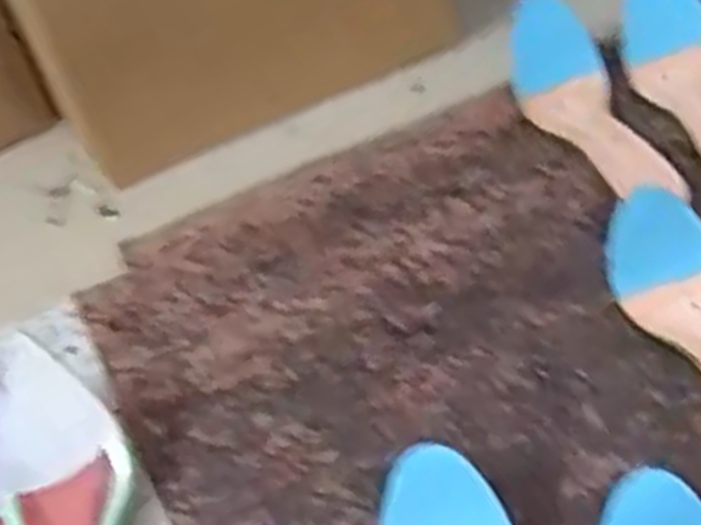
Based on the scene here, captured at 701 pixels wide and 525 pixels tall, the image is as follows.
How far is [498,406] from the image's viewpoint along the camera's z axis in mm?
682

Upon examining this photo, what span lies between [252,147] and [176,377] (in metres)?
0.251

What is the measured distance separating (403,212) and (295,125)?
16.1 cm

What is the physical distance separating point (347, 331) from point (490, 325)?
98mm

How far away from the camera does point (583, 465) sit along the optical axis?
629mm

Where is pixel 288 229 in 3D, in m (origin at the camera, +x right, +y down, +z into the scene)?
(-0.046, -0.025, 0.836)

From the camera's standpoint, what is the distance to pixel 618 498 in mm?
567

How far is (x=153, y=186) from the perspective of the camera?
2.992ft

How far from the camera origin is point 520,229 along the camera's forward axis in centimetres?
80.1

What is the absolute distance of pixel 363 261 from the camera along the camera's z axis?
2.608 feet

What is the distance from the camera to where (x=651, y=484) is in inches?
22.03

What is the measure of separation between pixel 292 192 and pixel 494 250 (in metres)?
0.179

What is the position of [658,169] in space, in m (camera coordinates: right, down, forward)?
(0.231, -0.070, 0.786)

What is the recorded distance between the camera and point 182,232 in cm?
84.5

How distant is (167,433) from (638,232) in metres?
0.334

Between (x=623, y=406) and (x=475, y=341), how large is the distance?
0.115 metres

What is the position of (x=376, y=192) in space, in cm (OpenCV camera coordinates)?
(2.1, -5.5, 84.0)

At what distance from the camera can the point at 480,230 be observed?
790 millimetres
